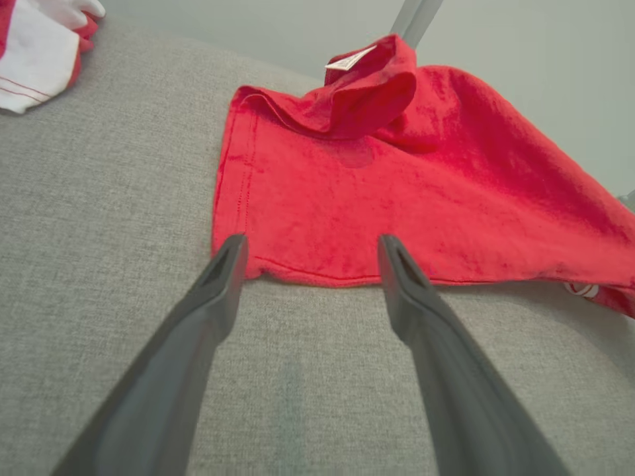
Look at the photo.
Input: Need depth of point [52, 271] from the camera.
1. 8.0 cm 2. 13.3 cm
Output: 2. 13.3 cm
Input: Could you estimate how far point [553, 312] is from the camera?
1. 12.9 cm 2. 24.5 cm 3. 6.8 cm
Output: 2. 24.5 cm
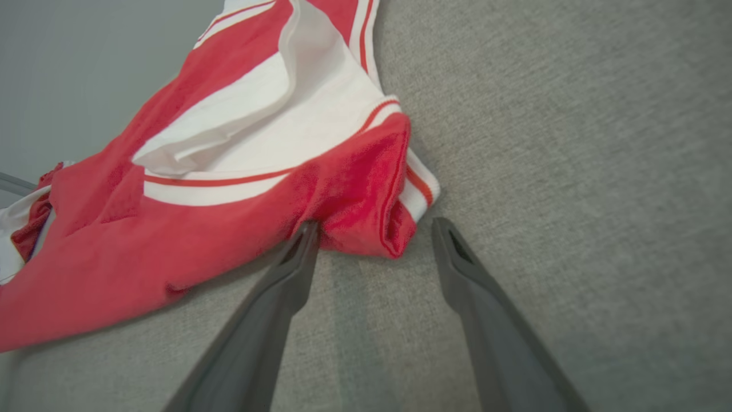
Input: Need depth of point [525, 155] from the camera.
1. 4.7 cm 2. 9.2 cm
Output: 2. 9.2 cm
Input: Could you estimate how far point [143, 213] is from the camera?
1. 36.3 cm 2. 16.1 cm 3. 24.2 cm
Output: 2. 16.1 cm
